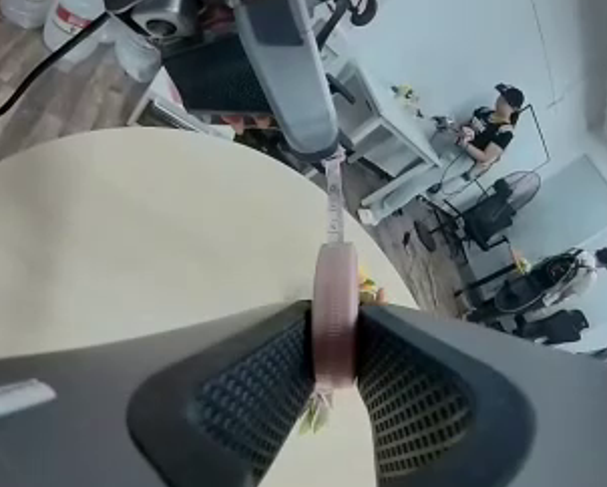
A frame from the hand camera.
How far back from the lens is pixel x=226, y=11?
14.6 centimeters

How far back from the lens is the pink case @ x=332, y=322?
10.1 centimeters

How far back from the lens is pixel x=589, y=47?
181.6 centimeters

How far back from the lens is pixel x=571, y=99?
247.0 centimeters

